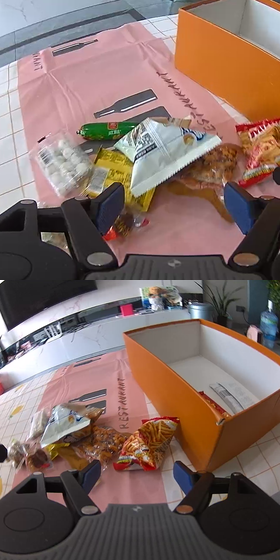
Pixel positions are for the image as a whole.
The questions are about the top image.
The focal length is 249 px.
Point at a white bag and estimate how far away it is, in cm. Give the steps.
Position in the image: (163, 151)
Edges: (145, 120), (179, 171)
Span in pixels = √((179 − 145)² + (171 − 120)²) = 61 px
Physical span ≈ 6.4 cm
Depth = focal length × physical span ÷ span in pixels = 249 × 6.4 ÷ 61 = 26.1 cm
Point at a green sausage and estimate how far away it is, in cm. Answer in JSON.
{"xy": [106, 131], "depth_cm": 31.5}
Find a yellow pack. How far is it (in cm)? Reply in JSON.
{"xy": [113, 171], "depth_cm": 28.4}
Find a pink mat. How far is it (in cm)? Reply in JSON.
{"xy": [86, 78], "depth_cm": 40.3}
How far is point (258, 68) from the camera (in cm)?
30.7
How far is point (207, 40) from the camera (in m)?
0.346
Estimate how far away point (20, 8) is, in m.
1.210
